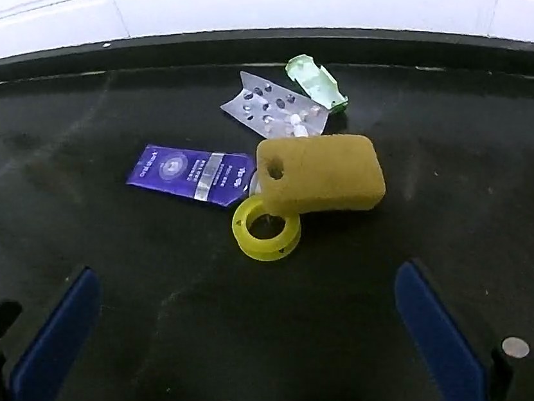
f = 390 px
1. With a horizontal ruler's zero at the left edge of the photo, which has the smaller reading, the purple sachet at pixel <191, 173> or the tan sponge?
the purple sachet
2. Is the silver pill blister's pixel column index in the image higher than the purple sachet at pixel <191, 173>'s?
yes
